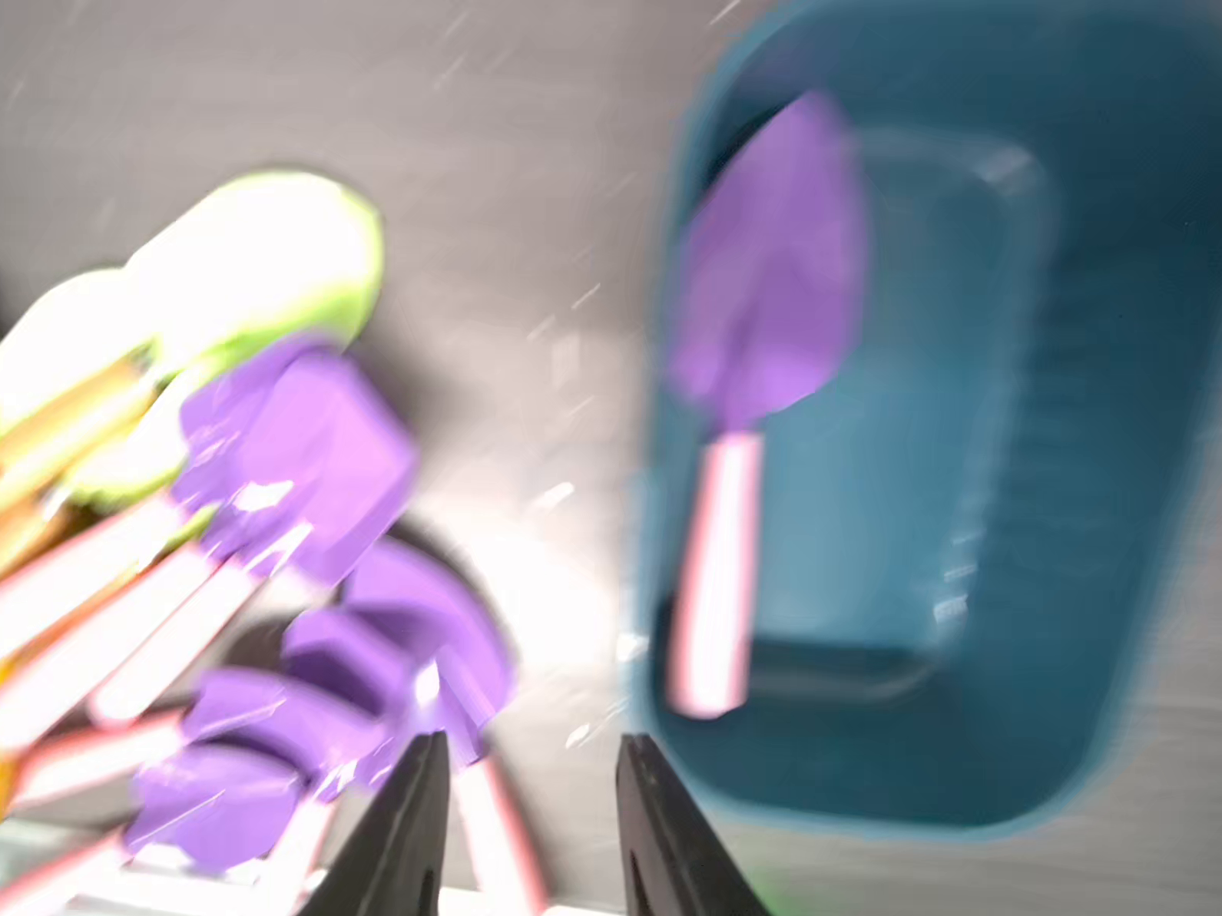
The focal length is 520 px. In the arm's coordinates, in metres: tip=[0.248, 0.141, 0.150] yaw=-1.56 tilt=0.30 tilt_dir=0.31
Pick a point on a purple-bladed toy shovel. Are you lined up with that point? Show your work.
Purple-bladed toy shovel: pixel (776, 235)
Spot straight below the gripper: (574, 527)
Error right in the picture ≈ 0.069 m
Error up in the picture ≈ 0.108 m
Picture right, in the arm's axes = (cos(yaw), sin(yaw)) = (cos(-1.56), sin(-1.56)) = (0.011, -1.000)
Picture up, in the arm's axes = (-sin(yaw), cos(yaw)) = (1.000, 0.011)
Move = error right × picture right + error up × picture up = 0.069 × (0.011, -1.000) + 0.108 × (1.000, 0.011) = (0.109, -0.068) m
Target = tip + move = (0.248, 0.141) + (0.109, -0.068) = (0.357, 0.073) m
Distance to move = √(0.109² + (-0.068)²) = 0.128 m
Lined up (within 0.02 m)? 0.128 ≥ 0.02, so no
